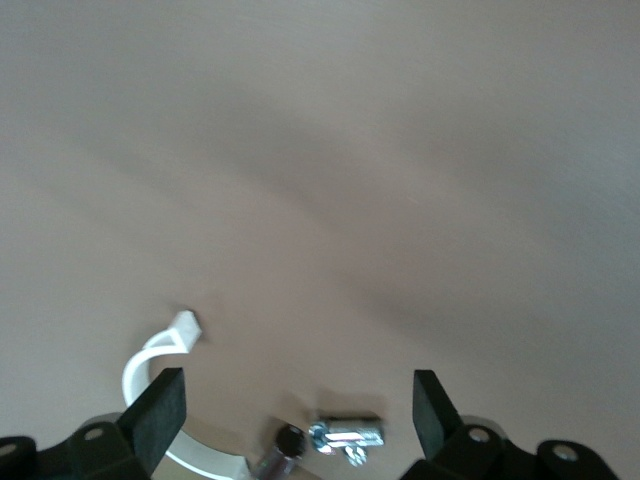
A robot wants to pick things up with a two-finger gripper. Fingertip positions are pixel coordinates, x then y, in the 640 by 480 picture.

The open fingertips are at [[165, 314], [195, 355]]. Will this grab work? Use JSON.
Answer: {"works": true}

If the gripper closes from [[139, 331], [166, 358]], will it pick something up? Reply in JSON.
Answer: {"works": true}

